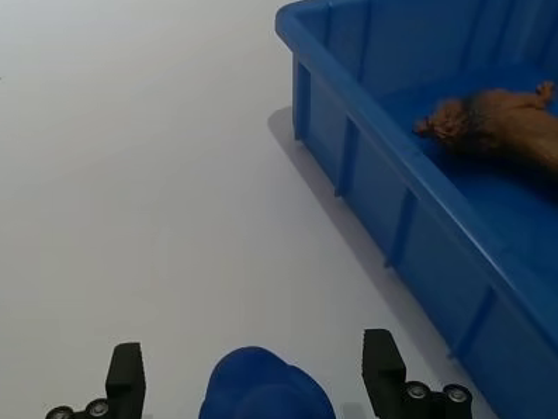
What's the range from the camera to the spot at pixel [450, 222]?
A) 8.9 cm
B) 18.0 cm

B

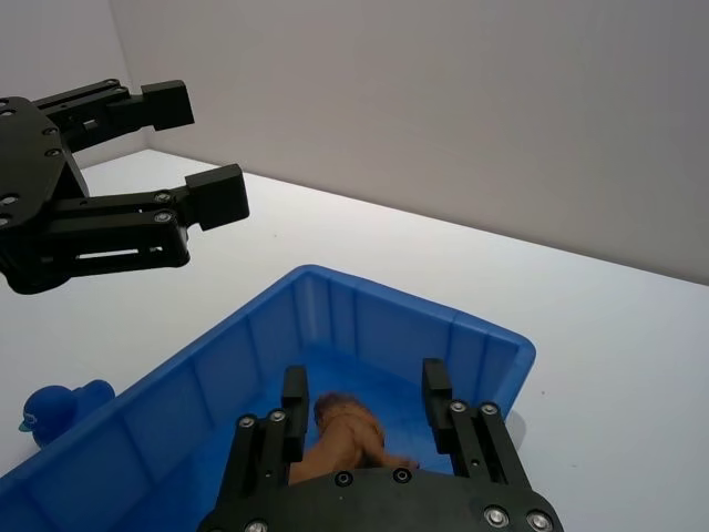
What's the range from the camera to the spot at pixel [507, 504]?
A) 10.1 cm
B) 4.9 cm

A

